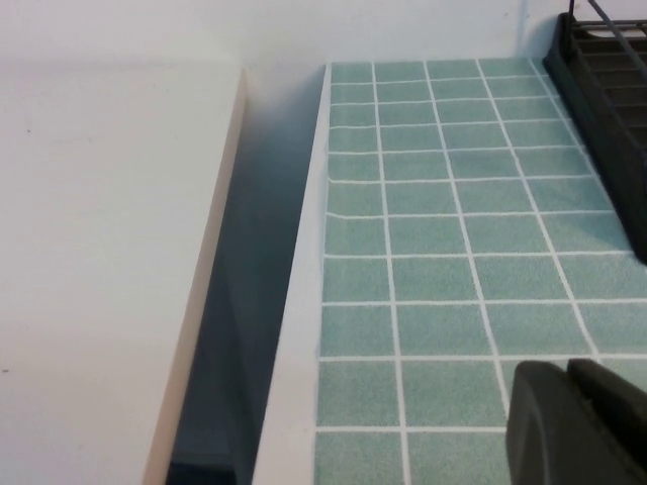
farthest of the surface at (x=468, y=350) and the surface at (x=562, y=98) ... The surface at (x=562, y=98)
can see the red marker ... No
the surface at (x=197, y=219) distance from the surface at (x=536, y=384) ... 0.400 metres
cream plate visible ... No
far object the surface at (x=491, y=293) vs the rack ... The rack
